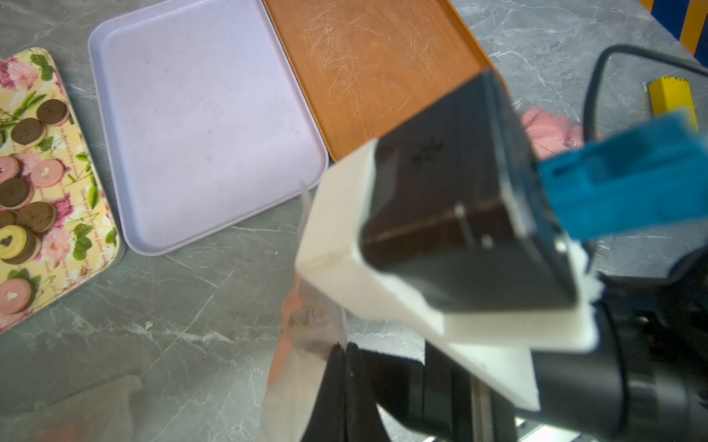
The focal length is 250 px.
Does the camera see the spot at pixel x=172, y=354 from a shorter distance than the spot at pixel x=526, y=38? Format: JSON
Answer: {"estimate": true}
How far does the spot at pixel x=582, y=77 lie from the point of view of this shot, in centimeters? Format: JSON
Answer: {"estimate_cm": 30.8}
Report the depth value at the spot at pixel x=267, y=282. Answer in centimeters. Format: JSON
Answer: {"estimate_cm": 25.0}
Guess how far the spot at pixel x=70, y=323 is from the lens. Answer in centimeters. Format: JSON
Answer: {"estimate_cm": 24.1}
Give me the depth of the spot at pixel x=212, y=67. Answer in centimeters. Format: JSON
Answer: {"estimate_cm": 31.1}
